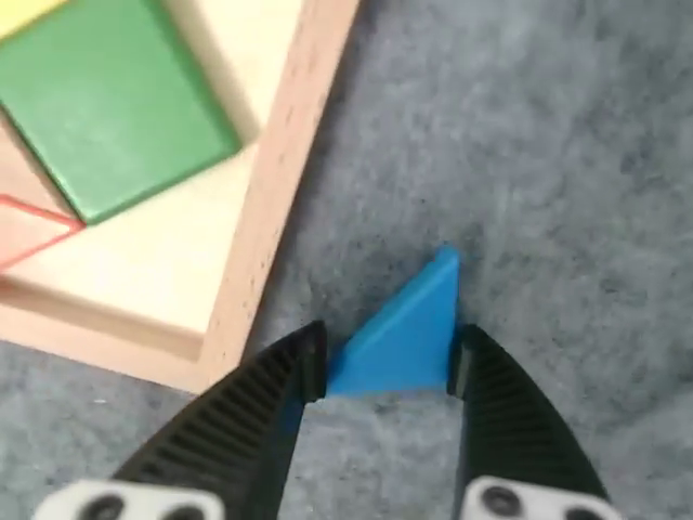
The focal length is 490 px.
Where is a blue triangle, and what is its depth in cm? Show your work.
Location: (397, 352)
Opposite edges: (378, 310), (447, 379)
Size in pixels = √((447 - 378)² + (379 - 310)²) = 98 px
Physical size ≈ 2.3 cm
Distance = focal length × physical size / size in pixels = 490 × 2.3 / 98 = 11.5 cm
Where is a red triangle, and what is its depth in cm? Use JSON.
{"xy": [29, 230], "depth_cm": 10.1}
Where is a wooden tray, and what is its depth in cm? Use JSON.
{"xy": [147, 295], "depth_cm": 11.4}
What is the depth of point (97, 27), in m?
0.087
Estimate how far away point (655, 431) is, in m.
0.130
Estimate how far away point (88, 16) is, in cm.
8.7
